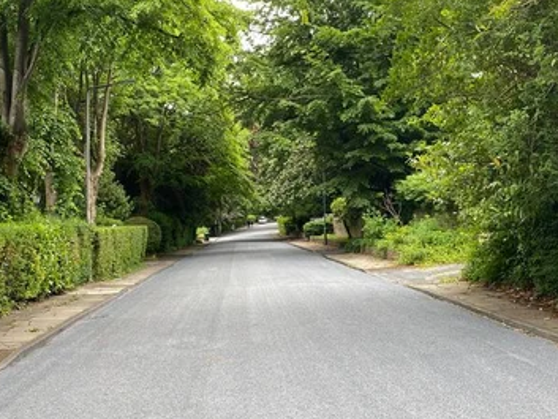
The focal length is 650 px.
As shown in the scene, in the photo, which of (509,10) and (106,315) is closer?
(509,10)

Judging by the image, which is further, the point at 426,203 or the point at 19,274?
the point at 426,203

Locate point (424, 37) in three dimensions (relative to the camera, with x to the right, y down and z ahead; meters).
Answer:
(2.58, -3.06, 11.31)

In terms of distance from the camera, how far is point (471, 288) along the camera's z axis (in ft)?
46.6

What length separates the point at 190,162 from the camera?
37674mm

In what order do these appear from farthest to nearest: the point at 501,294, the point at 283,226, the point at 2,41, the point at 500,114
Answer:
the point at 283,226 > the point at 2,41 > the point at 501,294 > the point at 500,114

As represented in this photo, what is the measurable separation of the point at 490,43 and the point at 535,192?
2.40 meters

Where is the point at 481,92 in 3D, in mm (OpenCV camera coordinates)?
(3580, -2071, 11291)

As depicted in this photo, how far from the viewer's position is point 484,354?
7.60 metres

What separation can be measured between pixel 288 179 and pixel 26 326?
94.6 ft

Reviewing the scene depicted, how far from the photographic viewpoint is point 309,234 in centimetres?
5208

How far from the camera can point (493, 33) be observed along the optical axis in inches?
368

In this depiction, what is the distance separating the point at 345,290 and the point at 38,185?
42.9 ft

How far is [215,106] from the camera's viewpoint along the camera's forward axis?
35111mm

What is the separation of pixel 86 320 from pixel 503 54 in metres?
8.54

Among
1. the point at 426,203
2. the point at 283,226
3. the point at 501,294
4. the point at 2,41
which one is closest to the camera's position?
the point at 501,294

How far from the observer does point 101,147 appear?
2603cm

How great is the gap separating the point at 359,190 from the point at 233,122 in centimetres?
1028

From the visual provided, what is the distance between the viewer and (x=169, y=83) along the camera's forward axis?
29368 mm

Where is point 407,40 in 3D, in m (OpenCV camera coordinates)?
(2.39, -3.15, 11.89)

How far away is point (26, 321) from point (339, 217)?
2656 centimetres

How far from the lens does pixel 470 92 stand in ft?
38.3
